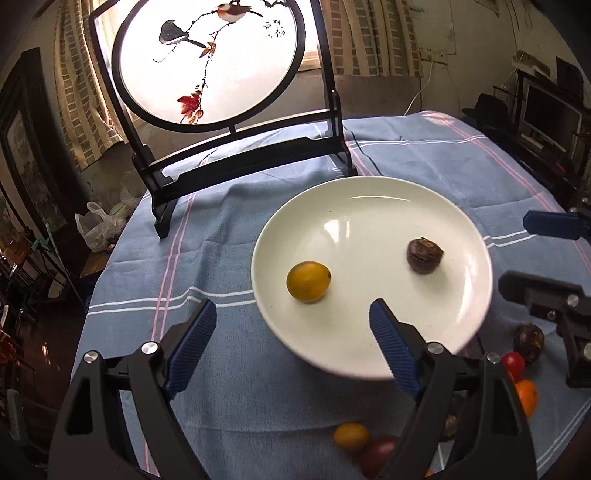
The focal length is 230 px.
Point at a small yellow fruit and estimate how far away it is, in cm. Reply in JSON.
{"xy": [308, 279], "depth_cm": 19.6}
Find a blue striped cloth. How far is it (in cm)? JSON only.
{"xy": [255, 412], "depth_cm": 15.3}
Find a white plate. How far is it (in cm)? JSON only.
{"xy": [355, 225], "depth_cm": 27.5}
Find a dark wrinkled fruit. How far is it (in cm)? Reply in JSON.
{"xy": [423, 254], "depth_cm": 19.7}
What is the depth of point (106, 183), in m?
0.968
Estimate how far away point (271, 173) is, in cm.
41.4
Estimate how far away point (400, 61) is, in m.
0.624
